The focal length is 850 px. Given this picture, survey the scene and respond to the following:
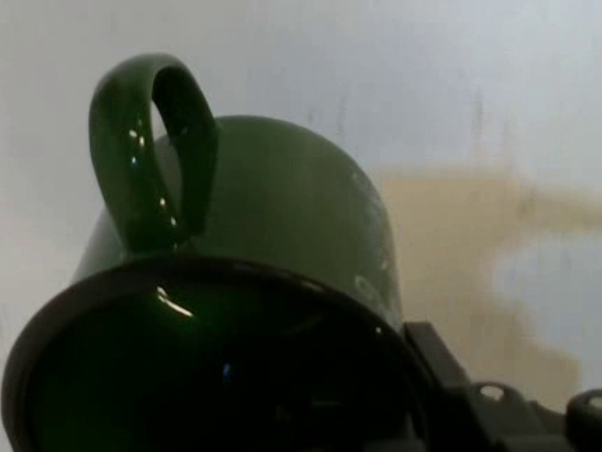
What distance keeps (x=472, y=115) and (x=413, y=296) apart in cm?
6.1

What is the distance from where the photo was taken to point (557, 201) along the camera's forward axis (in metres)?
0.27

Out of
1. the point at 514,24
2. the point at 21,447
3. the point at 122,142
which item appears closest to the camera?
the point at 122,142

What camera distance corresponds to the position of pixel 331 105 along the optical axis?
10.79 inches

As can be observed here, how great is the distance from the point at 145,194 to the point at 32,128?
166 mm

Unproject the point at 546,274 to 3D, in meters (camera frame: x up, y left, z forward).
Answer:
(-0.015, -0.077, 0.273)

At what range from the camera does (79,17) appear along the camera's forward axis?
0.28 meters

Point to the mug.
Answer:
(260, 281)

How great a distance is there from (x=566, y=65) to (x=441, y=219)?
0.195 feet

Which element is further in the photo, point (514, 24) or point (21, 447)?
point (514, 24)

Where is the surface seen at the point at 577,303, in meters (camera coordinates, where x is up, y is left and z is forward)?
(-0.024, -0.086, 0.274)

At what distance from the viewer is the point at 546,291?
274 mm

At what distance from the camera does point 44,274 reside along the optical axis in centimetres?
29.2

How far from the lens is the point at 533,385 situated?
278mm

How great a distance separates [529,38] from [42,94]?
159mm

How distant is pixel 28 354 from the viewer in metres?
0.14

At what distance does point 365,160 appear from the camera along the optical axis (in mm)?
275

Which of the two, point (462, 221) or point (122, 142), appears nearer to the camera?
point (122, 142)
